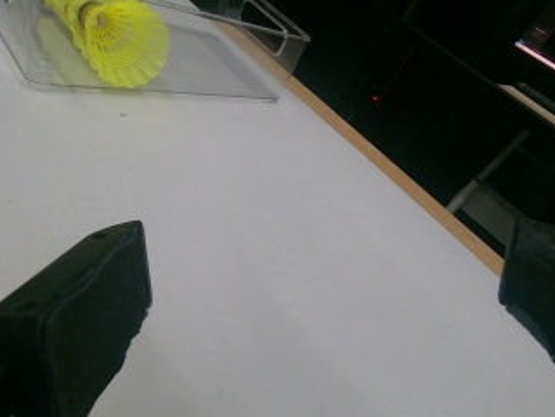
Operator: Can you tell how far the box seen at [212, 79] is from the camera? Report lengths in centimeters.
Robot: That's 35.6 centimeters.
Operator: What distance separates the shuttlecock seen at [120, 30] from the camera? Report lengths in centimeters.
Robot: Its depth is about 27.3 centimeters.
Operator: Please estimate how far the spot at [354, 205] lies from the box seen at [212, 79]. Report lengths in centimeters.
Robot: The distance is about 17.8 centimeters.
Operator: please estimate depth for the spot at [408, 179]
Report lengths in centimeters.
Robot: The camera is 50.0 centimeters from the spot at [408, 179].
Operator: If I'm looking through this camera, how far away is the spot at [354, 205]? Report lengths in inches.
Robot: 13.5 inches from the camera.
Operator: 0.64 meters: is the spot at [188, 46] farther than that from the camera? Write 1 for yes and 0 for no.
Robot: 0
